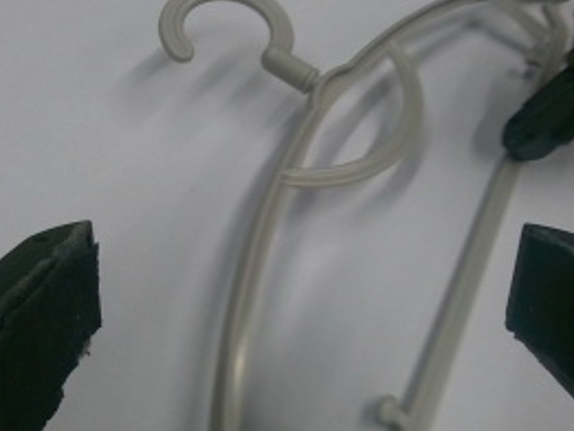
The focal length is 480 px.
The camera's distance to the spot at column 64, row 25 is greater than its distance to the spot at column 210, row 172 by 5.3 cm.
In camera coordinates, the spot at column 38, row 170 has a depth of 21.7 cm.
The spot at column 504, row 5 has a depth from the camera of 33.1 cm.
The distance between the camera and the spot at column 141, row 295 comes out to 18.7 cm.
The 3D distance between the spot at column 38, row 170 and the spot at column 141, row 295 comes to 8.5 cm.
